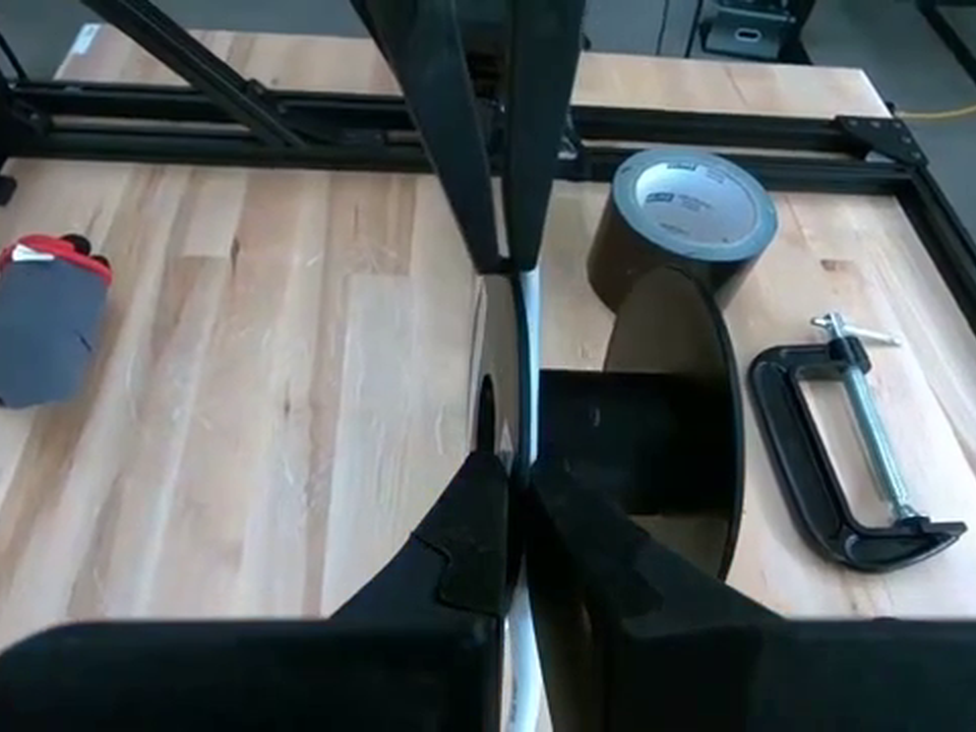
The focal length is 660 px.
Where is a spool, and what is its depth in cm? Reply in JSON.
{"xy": [688, 220], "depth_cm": 42.4}
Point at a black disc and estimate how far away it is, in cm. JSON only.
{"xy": [669, 342], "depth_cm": 12.7}
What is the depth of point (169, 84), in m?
0.562
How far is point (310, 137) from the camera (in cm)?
50.0
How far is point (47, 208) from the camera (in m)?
0.479
